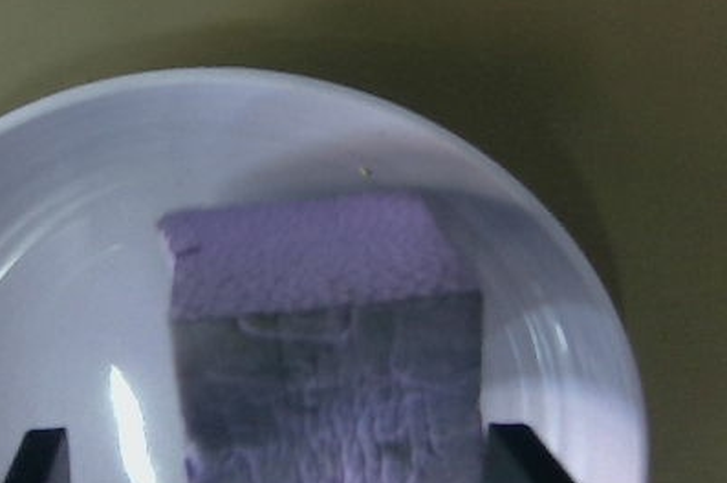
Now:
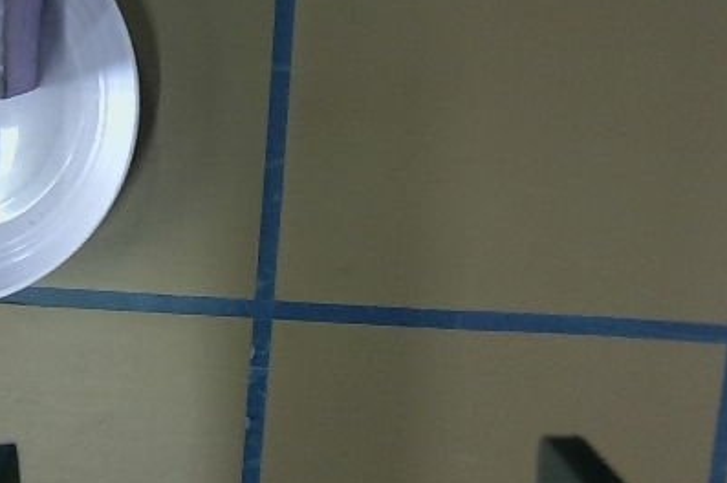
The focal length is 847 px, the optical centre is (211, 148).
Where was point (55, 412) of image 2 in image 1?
out of view
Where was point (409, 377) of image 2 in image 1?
out of view
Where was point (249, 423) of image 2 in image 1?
out of view
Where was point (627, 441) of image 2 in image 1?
out of view
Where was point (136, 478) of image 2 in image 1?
out of view
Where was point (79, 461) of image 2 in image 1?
out of view
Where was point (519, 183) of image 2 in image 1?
out of view
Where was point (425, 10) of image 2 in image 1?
out of view
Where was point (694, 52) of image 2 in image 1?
out of view
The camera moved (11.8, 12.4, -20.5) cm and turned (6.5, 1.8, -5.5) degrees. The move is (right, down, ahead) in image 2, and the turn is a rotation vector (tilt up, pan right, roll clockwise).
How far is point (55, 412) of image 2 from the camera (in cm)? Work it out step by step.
Same point in image 1: out of view, so can't triangulate
Depth by eye ~ 43.5 cm
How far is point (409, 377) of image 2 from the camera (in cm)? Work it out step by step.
Same point in image 1: out of view, so can't triangulate
Depth by eye ~ 43.1 cm
